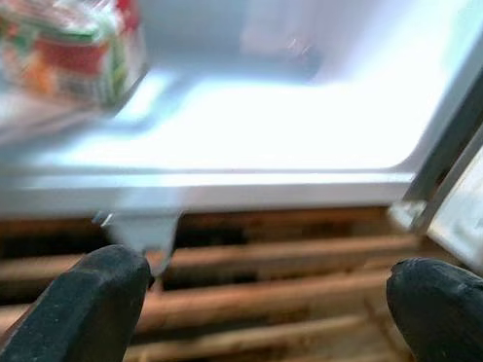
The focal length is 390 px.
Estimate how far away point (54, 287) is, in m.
0.071
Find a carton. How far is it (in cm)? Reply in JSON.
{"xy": [69, 50], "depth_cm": 22.7}
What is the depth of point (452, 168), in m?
0.236
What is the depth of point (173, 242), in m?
0.223
